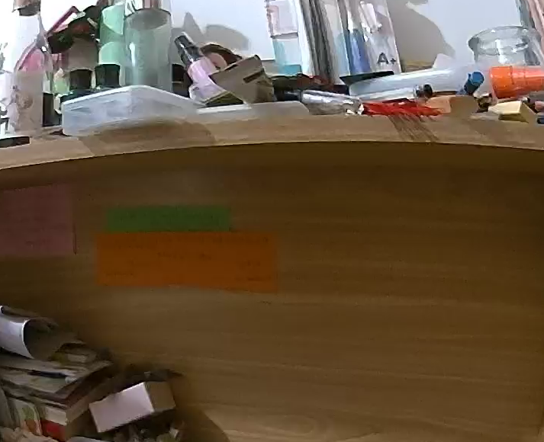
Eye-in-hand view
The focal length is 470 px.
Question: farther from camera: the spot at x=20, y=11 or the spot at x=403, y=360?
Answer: the spot at x=403, y=360

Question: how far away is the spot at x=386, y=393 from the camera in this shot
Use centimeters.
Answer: 47.2 centimetres

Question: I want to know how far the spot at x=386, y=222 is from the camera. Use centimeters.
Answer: 46.3 centimetres

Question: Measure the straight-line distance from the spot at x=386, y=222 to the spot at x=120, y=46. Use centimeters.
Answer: 30.5 centimetres

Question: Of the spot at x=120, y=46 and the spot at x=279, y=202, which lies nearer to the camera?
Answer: the spot at x=120, y=46

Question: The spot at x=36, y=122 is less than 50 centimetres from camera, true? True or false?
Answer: true

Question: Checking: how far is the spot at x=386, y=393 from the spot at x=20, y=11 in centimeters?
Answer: 51.4 centimetres

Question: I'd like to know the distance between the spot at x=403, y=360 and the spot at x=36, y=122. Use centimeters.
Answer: 41.3 centimetres

